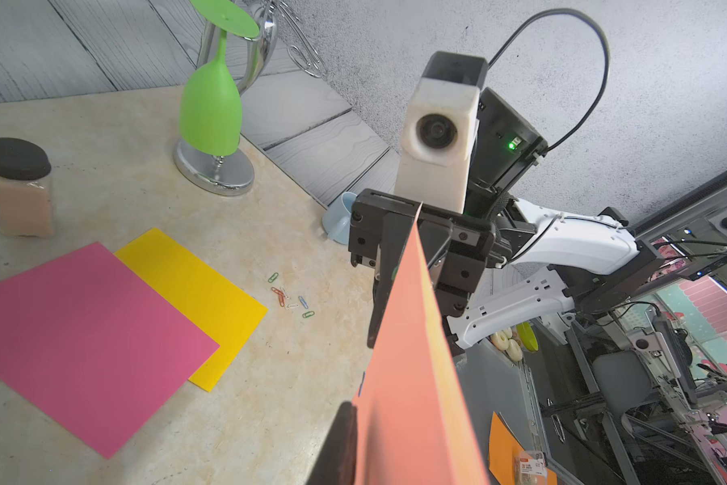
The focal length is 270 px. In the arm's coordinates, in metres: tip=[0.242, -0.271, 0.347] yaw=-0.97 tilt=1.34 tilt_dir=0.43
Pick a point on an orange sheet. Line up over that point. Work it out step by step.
Orange sheet: pixel (417, 445)
Where the gripper would land: (366, 410)
Offset right in the image ≈ -0.008 m (measured in the arm's xy plane; from this camera angle, the point appears right of the landing spot)
Offset up in the image ≈ -0.017 m
Image right, in the arm's axes = (cos(yaw), sin(yaw)) = (cos(-0.97), sin(-0.97)) = (0.565, -0.825)
Image up, in the arm's axes = (-sin(yaw), cos(yaw)) = (0.825, 0.565)
Move = offset right × image right + offset up × image up = -0.008 × (0.565, -0.825) + (-0.017) × (0.825, 0.565) = (-0.019, -0.003) m
Target = tip + move = (0.242, -0.271) + (-0.019, -0.003) = (0.223, -0.274) m
Distance to move = √((-0.019)² + (-0.003)²) = 0.019 m
Lined up already (within 0.02 m)? 0.019 < 0.02, so yes
